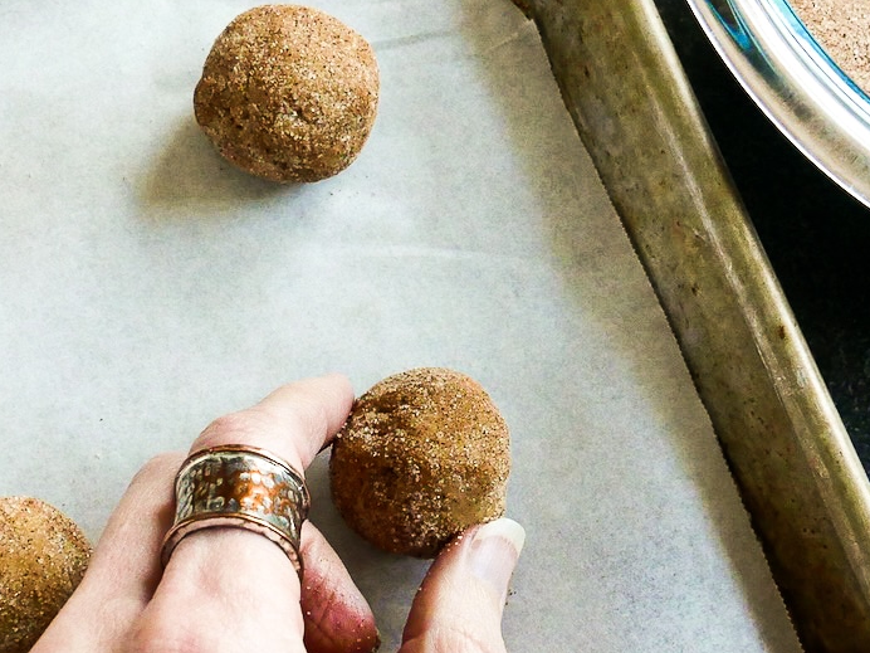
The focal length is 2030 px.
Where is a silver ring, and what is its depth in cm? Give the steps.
Position in the image: (239, 498)
Opposite edges: (176, 493), (311, 503)
Span in the image = sqrt((311 - 176)^2 + (503 - 493)^2) = 135 px
Physical span: about 2.1 cm
Distance = focal length * physical span / span in the image = 2030 * 2.1 / 135 = 31.6 cm
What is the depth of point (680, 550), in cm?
36.9
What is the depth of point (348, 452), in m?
0.356
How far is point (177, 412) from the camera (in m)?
0.369
